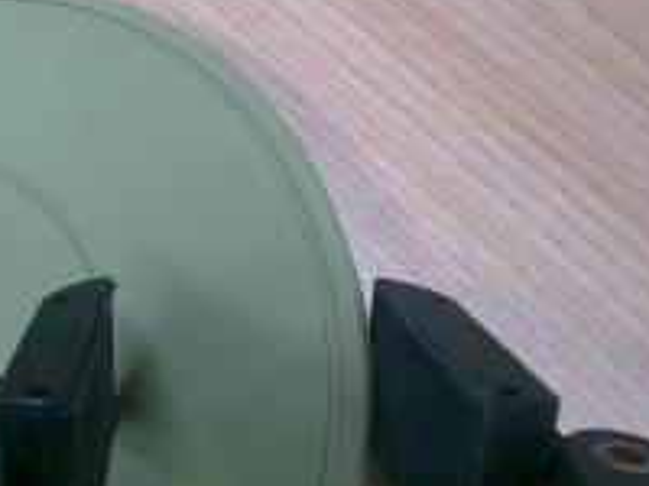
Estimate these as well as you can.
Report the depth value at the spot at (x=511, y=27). roughly 13.9cm
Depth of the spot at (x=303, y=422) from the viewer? roughly 9.0cm
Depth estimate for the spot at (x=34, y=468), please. roughly 6.4cm
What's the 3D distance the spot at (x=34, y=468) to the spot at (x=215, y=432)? roughly 3.0cm
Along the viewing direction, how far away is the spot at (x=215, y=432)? roughly 9.0cm
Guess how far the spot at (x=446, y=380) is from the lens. roughly 7.6cm
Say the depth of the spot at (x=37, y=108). roughly 11.1cm
